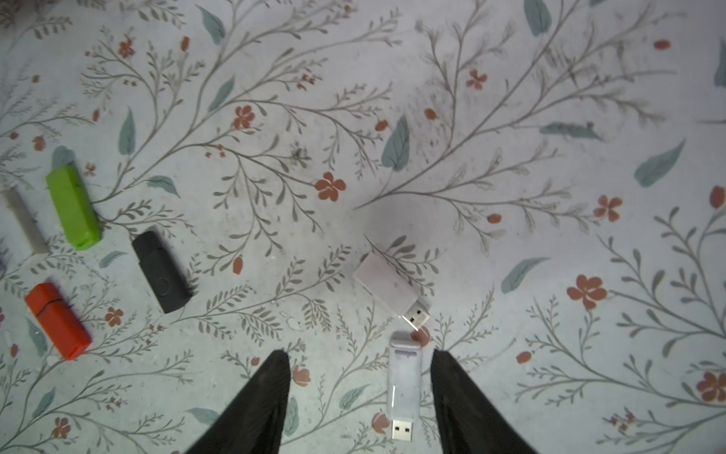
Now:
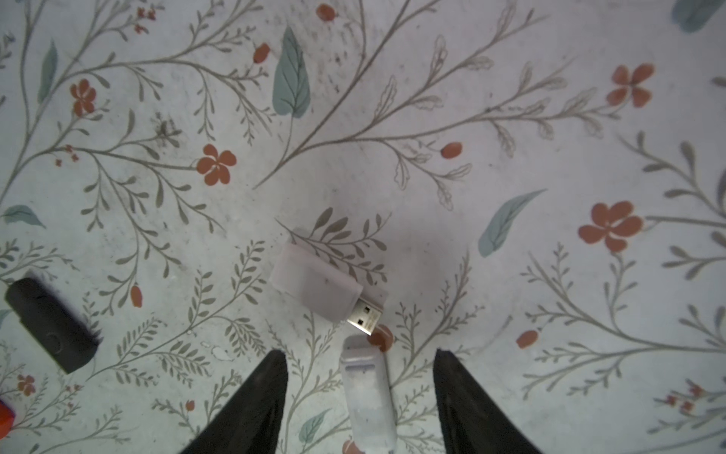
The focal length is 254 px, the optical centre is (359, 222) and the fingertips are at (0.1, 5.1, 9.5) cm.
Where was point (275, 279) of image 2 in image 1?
[359, 275]
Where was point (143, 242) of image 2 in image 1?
[256, 226]
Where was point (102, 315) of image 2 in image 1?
[203, 273]
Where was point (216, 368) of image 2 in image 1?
[286, 335]
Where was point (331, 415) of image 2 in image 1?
[369, 389]
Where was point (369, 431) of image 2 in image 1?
[402, 403]
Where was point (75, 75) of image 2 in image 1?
[243, 101]
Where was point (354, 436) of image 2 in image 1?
[386, 408]
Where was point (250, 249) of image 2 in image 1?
[339, 250]
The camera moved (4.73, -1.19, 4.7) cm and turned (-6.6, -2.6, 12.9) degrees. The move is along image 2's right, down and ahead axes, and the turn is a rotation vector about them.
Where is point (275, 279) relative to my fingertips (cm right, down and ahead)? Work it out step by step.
Same point in image 1: (359, 275)
Lens distortion: small
Without the rotation = (359, 275) rotated by (6.6, 2.6, -12.9) degrees = (379, 243)
Parallax in x = 379 − 275 = 104 px
Pixels from centre = 379 − 359 = 20 px
Depth = (focal length × move right − pixels from centre × move ahead) ÷ parallax = (254 × 4.73 − 20 × 4.7) ÷ 104 = (1201.42 − 94) ÷ 104 = 1107.42 ÷ 104 = 10.6 cm
Right of the camera ≈ -3.5 cm
Down from the camera ≈ 2.2 cm
From the fingertips = (right, down, depth) − fingertips = (-3.5, 2.2, 10.6) − (0.1, 5.1, 9.5) = (-3.6, -2.9, 1.1) cm
Is that point where the fingertips would close? no
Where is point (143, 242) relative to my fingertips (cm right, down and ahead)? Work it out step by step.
Same point in image 1: (256, 226)
Lens distortion: small
Without the rotation = (256, 226) rotated by (6.6, 2.6, -12.9) degrees = (269, 218)
Parallax in x = 269 − 143 = 126 px
Pixels from centre = 269 − 359 = -90 px
Depth = (focal length × move right − pixels from centre × move ahead) ÷ parallax = (254 × 4.73 − (-90) × 4.7) ÷ 126 = (1201.42 − (-423)) ÷ 126 = 1624.42 ÷ 126 = 12.9 cm
Right of the camera ≈ -11.1 cm
Down from the camera ≈ 0.9 cm
From the fingertips = (right, down, depth) − fingertips = (-11.1, 0.9, 12.9) − (0.1, 5.1, 9.5) = (-11.2, -4.2, 3.4) cm
Is that point where the fingertips would close? no
